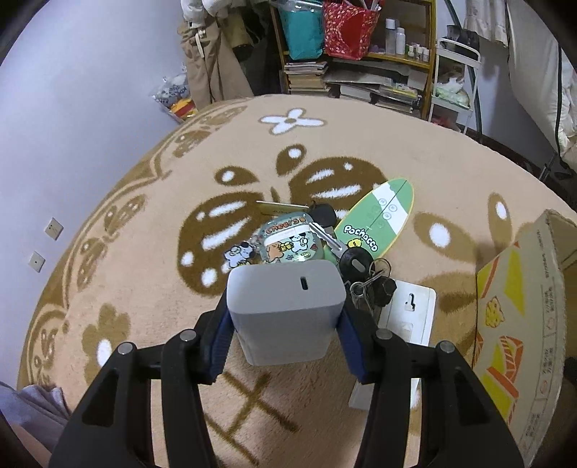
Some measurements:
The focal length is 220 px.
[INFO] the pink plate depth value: not in frame
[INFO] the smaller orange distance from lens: not in frame
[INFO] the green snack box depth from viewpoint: not in view
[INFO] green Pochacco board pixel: (379, 216)
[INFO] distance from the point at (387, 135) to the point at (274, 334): 32.1 cm
